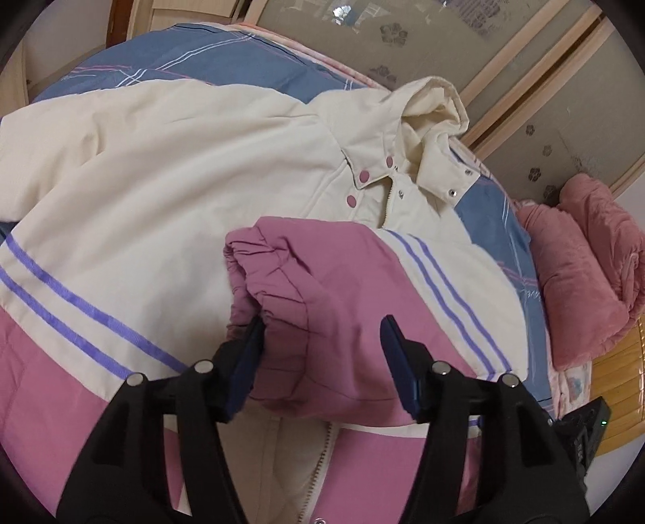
what depth is pixel column 250, row 436 at
(Unit: cm) Round it.
Approximately 12 cm
what depth is pixel column 140, row 323 at
(Unit: cm) Round it.
Approximately 11 cm
what depth is pixel column 202, row 216 at
(Unit: cm) Round it.
Approximately 16 cm
what depth is pixel column 193, row 175 at
(Unit: cm) Round it.
Approximately 15 cm
what depth is pixel column 176, row 310 at
(Unit: cm) Round it.
Approximately 13 cm
what depth is pixel column 491, row 220 at
(Unit: cm) Round it.
Approximately 50 cm
What's the camera's distance to pixel column 265, row 212 in cm? Round it.
Approximately 20 cm
Distance from pixel column 202, row 216 to pixel column 250, row 436 in cm? Round it.
Approximately 15 cm
